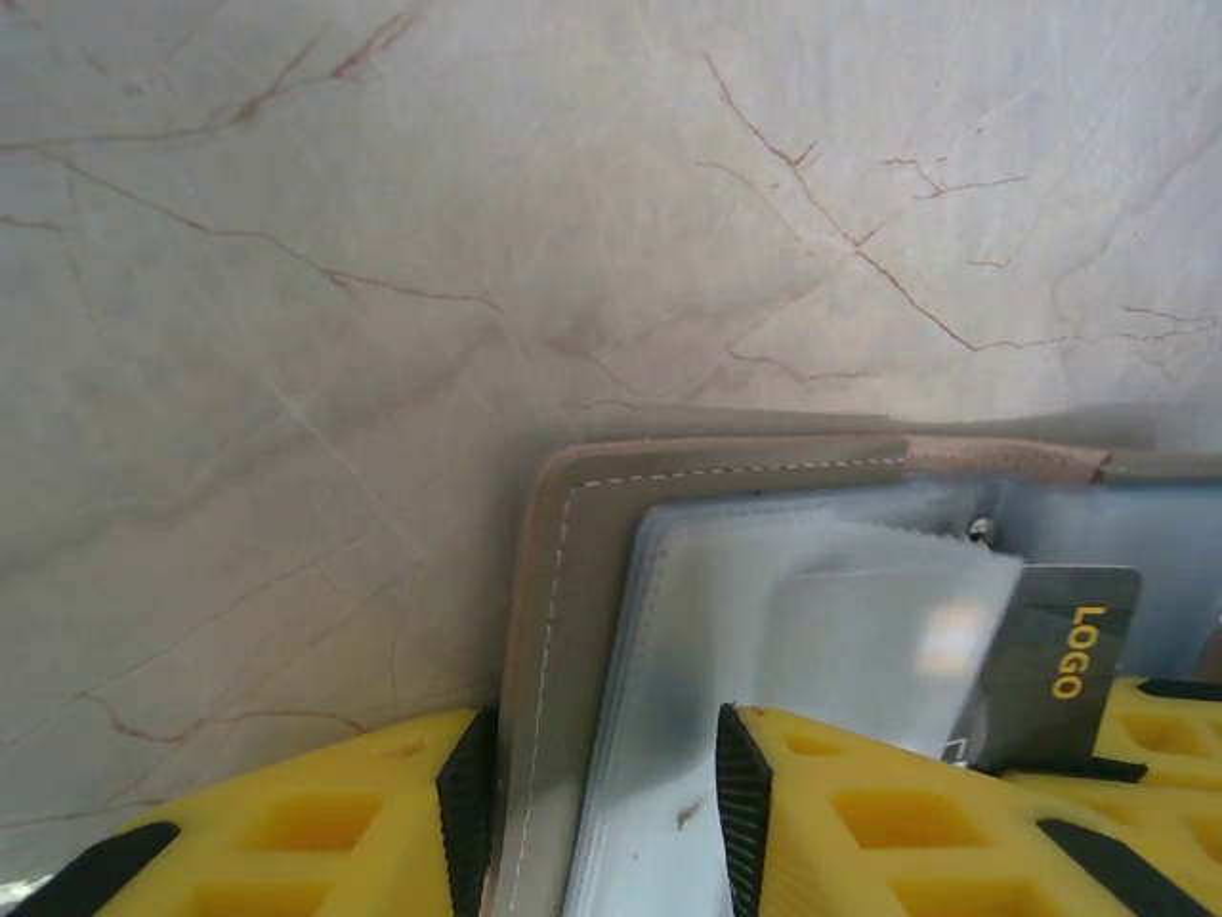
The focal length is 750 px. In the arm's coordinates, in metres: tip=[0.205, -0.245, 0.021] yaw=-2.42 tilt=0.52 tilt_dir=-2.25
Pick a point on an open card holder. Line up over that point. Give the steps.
Open card holder: at (575, 575)
Spot straight below the gripper: (596, 732)
Offset right in the image ~ -0.001 m
Offset up in the image ~ 0.023 m
Image right, in the arm's axes = (cos(yaw), sin(yaw)) = (cos(-2.42), sin(-2.42)) = (-0.751, -0.661)
Image up, in the arm's axes = (-sin(yaw), cos(yaw)) = (0.661, -0.751)
Move = offset right * image right + offset up * image up = -0.001 * (-0.751, -0.661) + 0.023 * (0.661, -0.751) = (0.016, -0.017) m
New position = tip + move = (0.205, -0.245) + (0.016, -0.017) = (0.221, -0.262) m
Distance to move = sqrt(0.016**2 + (-0.017)**2) = 0.023 m
Already lined up (within 0.02 m)? 0.023 >= 0.02, so no
